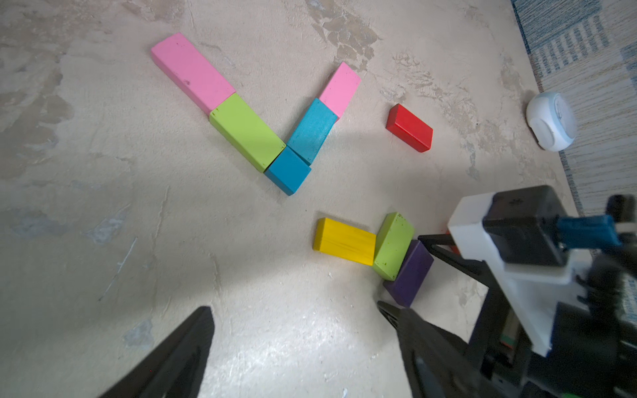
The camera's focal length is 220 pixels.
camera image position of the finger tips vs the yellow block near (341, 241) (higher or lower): Lower.
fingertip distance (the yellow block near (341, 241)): 11 centimetres.
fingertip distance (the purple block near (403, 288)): 16 centimetres.
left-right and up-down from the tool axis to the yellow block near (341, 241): Right 3 centimetres, down 4 centimetres.
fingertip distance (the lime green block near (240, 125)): 15 centimetres.
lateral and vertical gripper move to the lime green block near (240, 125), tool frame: Left 6 centimetres, up 5 centimetres.
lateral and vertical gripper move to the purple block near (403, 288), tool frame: Right 9 centimetres, down 9 centimetres.
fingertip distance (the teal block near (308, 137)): 15 centimetres.
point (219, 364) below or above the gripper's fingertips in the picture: Below.
